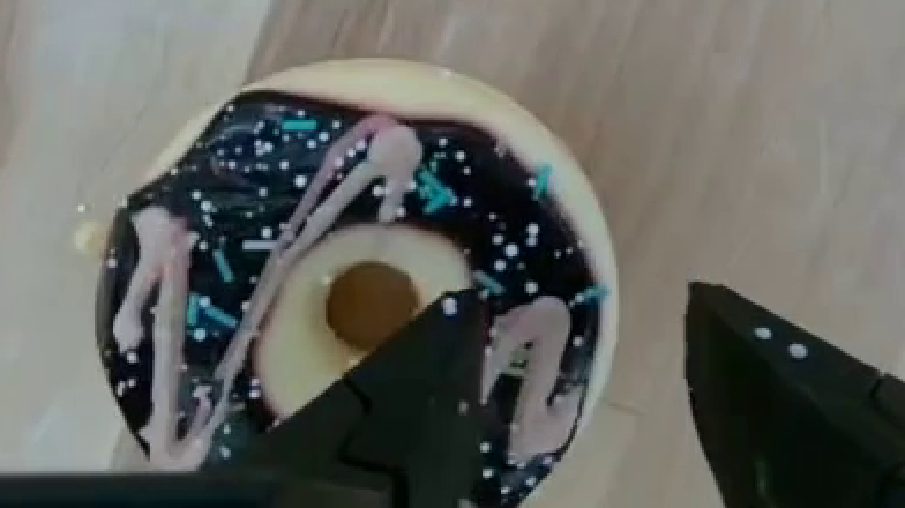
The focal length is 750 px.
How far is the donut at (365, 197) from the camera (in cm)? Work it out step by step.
Real size ≈ 8.0 cm
Opposite edges: (110, 230), (615, 332)
Size in pixels = √((615 − 110)² + (332 − 230)²) = 515 px
Distance from the camera = focal length × real size / size in pixels = 750 × 8.0 / 515 = 11.7 cm
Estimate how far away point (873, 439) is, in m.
0.061
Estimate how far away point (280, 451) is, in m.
0.061
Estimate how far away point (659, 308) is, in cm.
14.7
